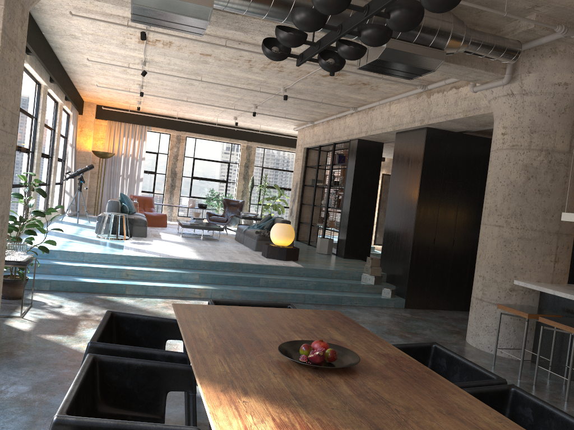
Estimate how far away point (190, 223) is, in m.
11.09
